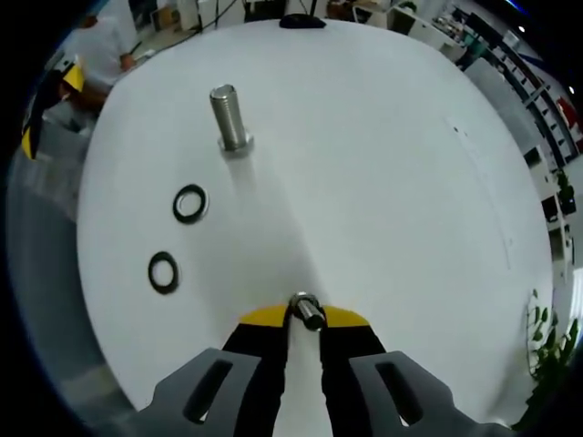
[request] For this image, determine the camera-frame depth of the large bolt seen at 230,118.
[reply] 4.6 in
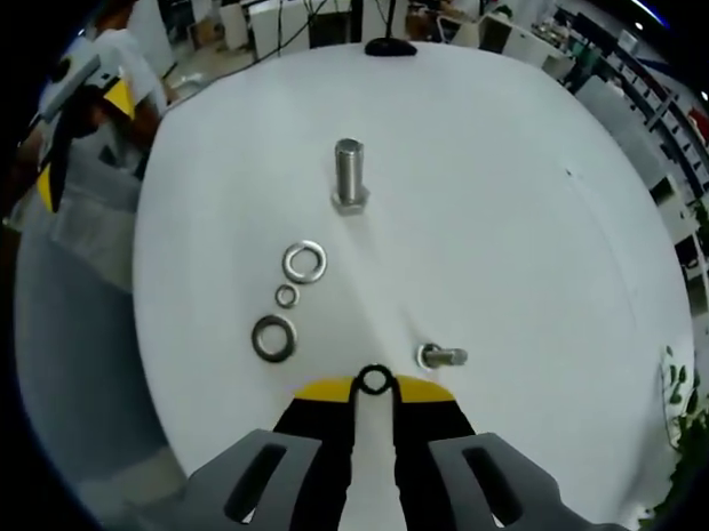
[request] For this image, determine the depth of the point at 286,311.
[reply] 6.8 in
